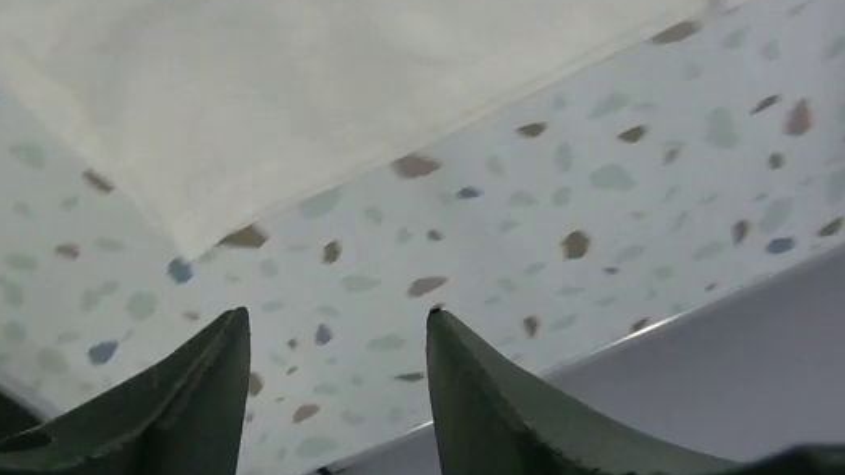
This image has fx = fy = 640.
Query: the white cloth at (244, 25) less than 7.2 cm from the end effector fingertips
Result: No.
